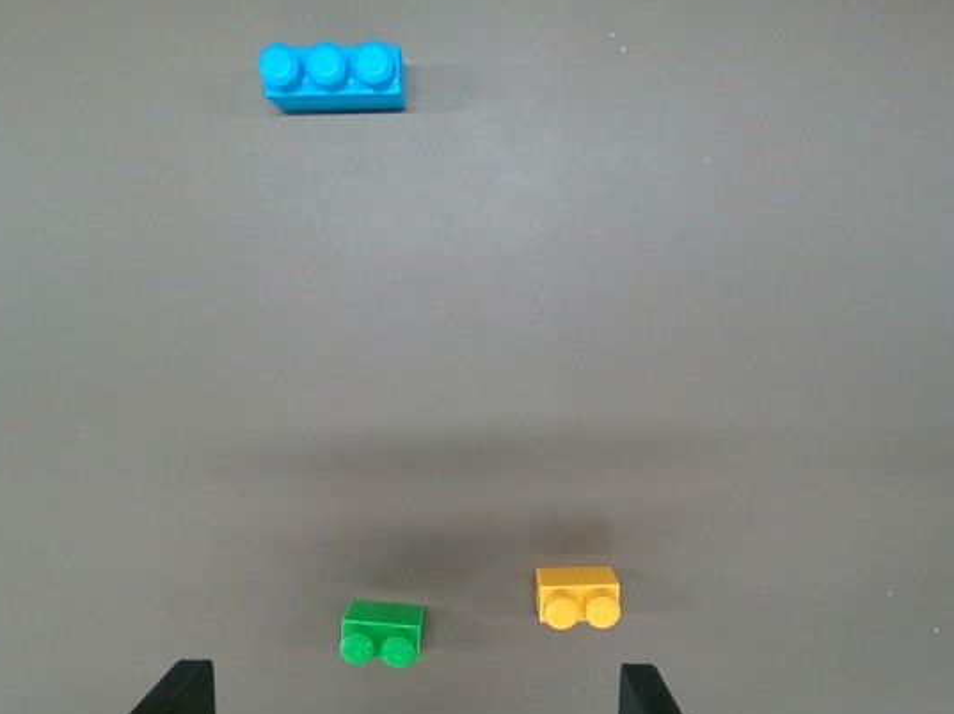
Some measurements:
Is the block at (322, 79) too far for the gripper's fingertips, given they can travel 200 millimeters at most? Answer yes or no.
Yes
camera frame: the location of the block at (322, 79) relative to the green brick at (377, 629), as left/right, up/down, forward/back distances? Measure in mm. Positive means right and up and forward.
(-27, +391, -79)
